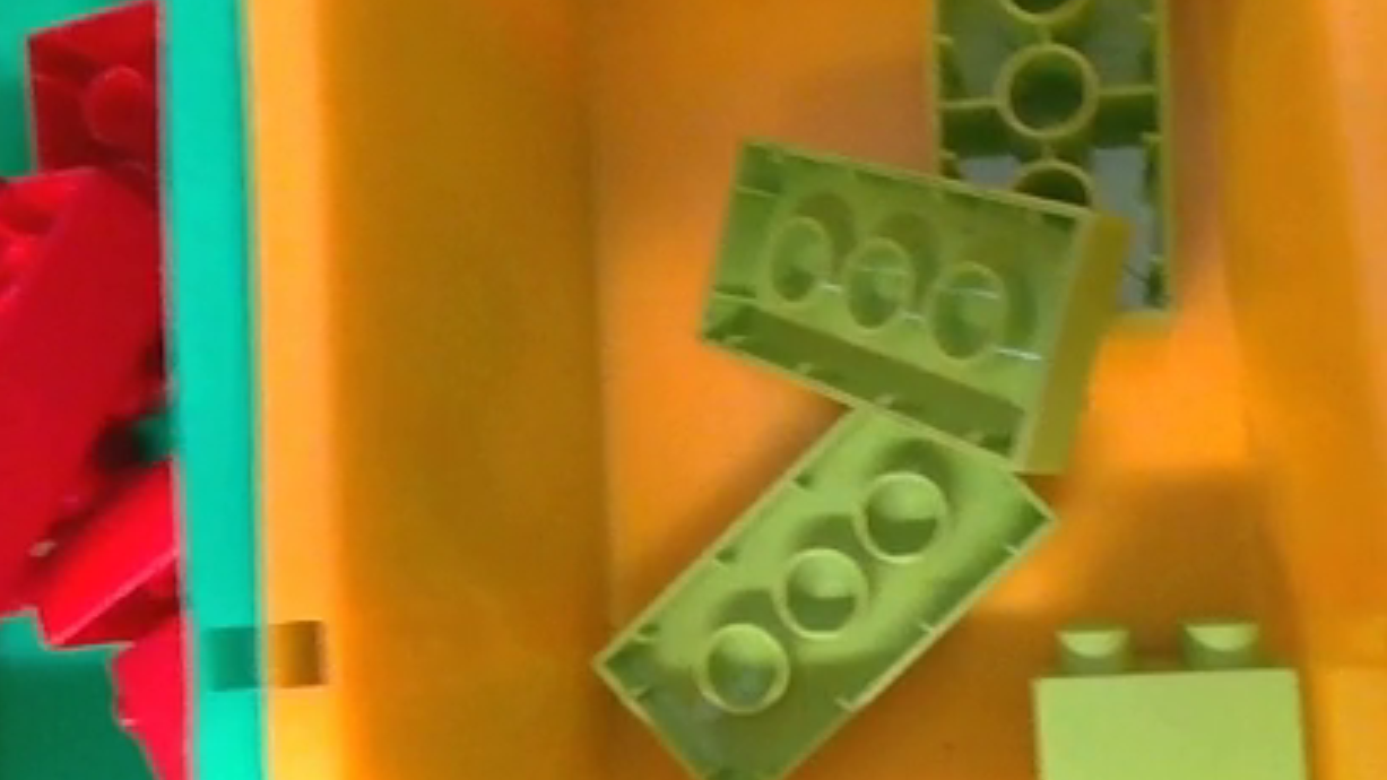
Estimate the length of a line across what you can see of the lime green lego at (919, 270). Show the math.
Physical size ≈ 3.1 cm
Opposite edges: (888, 408), (940, 180)
Apparent size = √((940 − 888)² + (408 − 180)²) = 234 px
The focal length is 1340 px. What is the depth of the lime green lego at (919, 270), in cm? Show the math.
Distance = focal length × physical size / apparent size = 1340 × 3.1 / 234 = 17.8 cm
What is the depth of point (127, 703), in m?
0.198
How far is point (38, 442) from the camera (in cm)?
18.3
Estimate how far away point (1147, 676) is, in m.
0.163
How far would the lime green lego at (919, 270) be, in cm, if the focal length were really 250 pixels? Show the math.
Distance = focal length × physical size / apparent size = 250 × 3.1 / 234 = 3.3 cm
